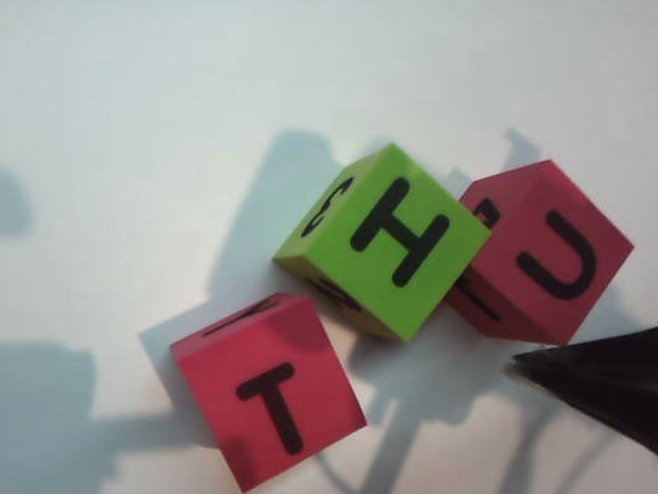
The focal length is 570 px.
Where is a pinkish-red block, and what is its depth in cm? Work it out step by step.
Location: (552, 253)
Edge pixels: (476, 326), (573, 184)
Size in pixels = √((573 - 476)² + (326 - 184)²) = 172 px
Physical size ≈ 7.0 cm
Depth = focal length · physical size / size in pixels = 570 · 7.0 / 172 = 23.2 cm
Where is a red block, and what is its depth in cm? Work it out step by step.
Location: (262, 370)
Edge pixels: (207, 418), (335, 354)
Size in pixels = √((335 - 207)² + (418 - 354)²) = 143 px
Physical size ≈ 4.8 cm
Depth = focal length · physical size / size in pixels = 570 · 4.8 / 143 = 19.1 cm
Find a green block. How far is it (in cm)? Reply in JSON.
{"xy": [385, 241], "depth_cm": 19.8}
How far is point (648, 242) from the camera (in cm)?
28.3
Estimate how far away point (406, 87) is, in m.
0.25
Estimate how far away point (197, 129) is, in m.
0.23
